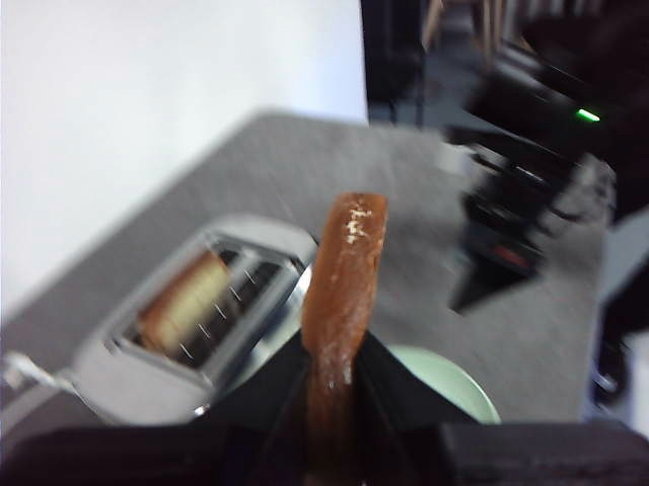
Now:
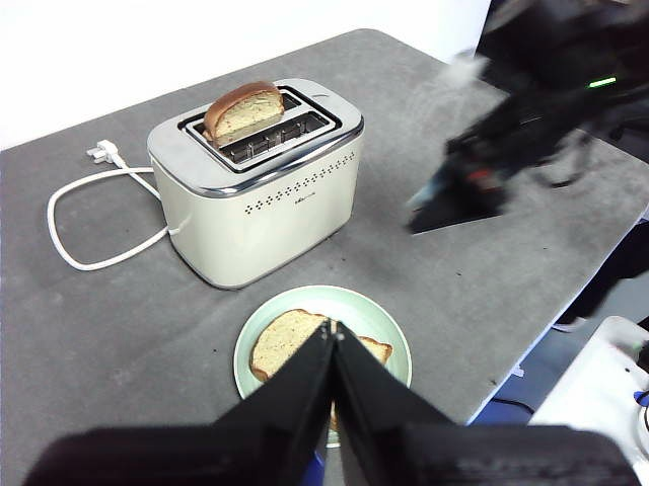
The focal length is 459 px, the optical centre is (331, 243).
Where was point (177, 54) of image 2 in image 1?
[70, 216]
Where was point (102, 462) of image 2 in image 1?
on the gripper
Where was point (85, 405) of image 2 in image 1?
out of view
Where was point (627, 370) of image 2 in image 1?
out of view
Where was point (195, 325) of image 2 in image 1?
out of view
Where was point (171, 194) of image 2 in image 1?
hidden
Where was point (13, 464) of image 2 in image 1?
out of view
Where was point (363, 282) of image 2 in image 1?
hidden
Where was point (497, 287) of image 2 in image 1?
[521, 360]
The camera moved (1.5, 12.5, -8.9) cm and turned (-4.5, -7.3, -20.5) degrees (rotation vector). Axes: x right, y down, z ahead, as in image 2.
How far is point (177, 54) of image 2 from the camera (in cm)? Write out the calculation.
In image 1: (70, 216)
Lens distortion: small
With the camera's turn undone = (70, 216) rotated by (4.5, 7.3, 20.5) degrees = (169, 107)
Disparity in y = 107 - 54 = 53 px
Pixels from centre = 107 - 243 = -136 px
Depth = (focal length * move down - pixels from centre * move ahead) / disparity = (459 * 12.5 - (-136) * (-8.9)) / 53 = (5737.5 - 1210.4) / 53 = 4527.1 / 53 = 85.4 cm
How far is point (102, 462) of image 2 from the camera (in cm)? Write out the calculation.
In image 1: it moves with the camera, so can't triangulate
Estimated depth ≈ 5.2 cm
